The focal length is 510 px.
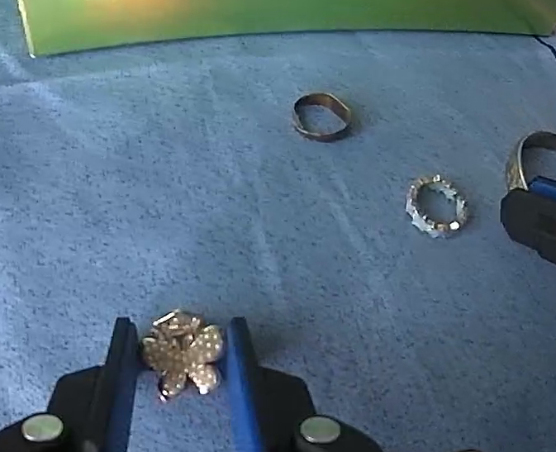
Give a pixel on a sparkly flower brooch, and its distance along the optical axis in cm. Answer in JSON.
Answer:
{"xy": [183, 363], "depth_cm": 12.2}

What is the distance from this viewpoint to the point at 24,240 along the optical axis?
136mm

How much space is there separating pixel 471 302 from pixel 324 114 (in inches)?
3.33

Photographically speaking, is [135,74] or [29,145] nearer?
[29,145]

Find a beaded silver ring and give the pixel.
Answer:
(436, 206)

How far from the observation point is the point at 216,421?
12.0 centimetres

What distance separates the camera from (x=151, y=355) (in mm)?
121

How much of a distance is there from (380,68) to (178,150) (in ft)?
0.315

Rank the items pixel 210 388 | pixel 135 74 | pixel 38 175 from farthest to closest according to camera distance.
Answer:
pixel 135 74, pixel 38 175, pixel 210 388

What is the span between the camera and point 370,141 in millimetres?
180

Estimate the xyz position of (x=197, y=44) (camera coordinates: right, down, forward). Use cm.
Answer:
(-3.1, -7.3, 19.4)

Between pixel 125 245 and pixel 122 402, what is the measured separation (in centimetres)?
6.3

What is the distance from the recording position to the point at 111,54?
18.4 centimetres

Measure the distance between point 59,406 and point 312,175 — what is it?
111mm

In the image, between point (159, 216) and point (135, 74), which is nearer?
point (159, 216)

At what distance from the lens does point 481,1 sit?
0.216m

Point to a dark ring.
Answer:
(321, 115)

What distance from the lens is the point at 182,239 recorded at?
5.79 inches

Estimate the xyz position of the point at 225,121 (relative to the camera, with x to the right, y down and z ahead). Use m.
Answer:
(-0.018, -0.036, 0.174)

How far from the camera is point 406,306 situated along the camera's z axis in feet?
0.483
